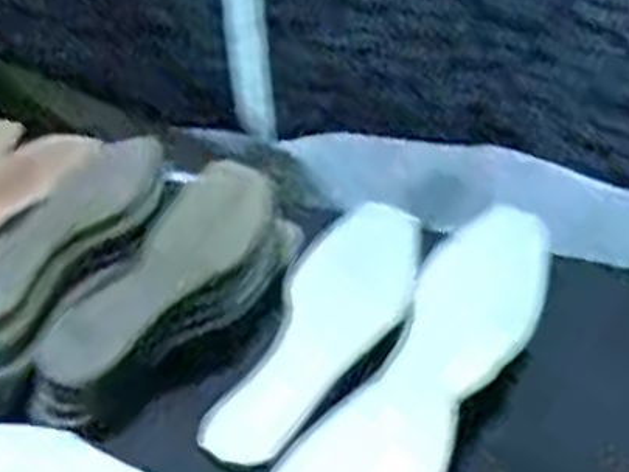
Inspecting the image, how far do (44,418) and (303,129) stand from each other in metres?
0.499

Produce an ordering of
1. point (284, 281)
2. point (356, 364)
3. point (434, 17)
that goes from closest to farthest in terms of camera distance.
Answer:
point (356, 364)
point (284, 281)
point (434, 17)

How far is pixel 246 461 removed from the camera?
2.033ft

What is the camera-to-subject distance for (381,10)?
98.0cm

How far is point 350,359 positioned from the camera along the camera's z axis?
0.685m

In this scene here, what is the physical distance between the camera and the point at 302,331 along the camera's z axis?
0.694 m

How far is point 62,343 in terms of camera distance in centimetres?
69.8

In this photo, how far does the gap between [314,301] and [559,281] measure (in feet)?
0.614

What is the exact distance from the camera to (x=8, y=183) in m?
0.855

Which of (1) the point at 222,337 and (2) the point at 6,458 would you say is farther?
(1) the point at 222,337

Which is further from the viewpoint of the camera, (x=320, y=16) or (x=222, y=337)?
(x=320, y=16)

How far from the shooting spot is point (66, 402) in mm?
628

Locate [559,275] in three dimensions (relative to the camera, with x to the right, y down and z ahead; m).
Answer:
(0.183, 0.030, 0.753)

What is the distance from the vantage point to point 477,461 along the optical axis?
0.608 meters

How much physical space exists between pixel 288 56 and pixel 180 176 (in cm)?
21.5

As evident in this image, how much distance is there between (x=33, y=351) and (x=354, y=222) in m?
0.255

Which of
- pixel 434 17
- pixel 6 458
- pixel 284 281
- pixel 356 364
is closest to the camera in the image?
pixel 6 458

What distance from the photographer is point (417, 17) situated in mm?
967

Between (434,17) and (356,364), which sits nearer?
(356,364)

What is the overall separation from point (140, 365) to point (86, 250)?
0.106m

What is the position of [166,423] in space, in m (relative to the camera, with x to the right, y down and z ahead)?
(-0.097, 0.123, 0.658)

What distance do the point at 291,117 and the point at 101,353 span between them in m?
0.395

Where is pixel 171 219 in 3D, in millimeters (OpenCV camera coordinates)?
(-108, -12, 769)
